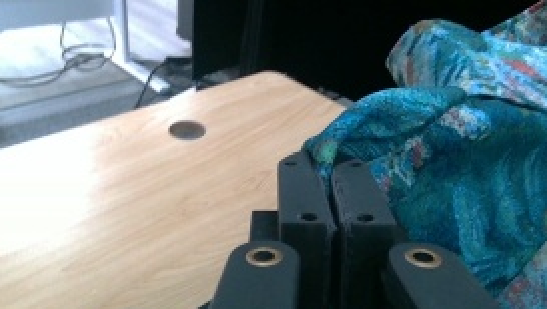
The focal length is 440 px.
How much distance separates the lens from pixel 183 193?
0.476m

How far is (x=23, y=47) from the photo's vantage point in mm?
2131

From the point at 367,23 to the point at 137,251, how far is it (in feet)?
3.949

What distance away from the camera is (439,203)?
0.500 feet

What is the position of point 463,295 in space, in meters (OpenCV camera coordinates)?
(0.027, 0.020, 0.060)

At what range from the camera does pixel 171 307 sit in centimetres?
35.6

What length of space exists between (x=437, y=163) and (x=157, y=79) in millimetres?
1971

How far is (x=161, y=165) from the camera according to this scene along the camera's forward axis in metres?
0.514

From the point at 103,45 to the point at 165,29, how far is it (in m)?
0.425

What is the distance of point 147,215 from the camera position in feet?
1.449

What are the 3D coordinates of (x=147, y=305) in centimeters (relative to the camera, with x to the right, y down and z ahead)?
(-10.3, 12.4, 35.5)

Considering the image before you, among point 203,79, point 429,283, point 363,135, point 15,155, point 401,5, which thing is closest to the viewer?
point 429,283

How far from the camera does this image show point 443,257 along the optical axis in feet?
0.228

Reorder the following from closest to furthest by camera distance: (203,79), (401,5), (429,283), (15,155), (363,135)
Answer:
(429,283) → (363,135) → (15,155) → (401,5) → (203,79)

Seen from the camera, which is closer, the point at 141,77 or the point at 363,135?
the point at 363,135

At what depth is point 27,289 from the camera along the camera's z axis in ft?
1.158

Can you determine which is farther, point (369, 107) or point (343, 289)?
point (369, 107)

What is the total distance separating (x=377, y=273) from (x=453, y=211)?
0.301ft

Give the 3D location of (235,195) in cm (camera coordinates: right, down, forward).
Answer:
(-4.2, 4.6, 48.5)

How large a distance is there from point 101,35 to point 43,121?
35.73 inches

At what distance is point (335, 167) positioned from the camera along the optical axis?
4.20 inches

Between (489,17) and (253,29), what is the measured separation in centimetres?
86.5

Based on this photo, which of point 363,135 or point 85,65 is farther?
point 85,65
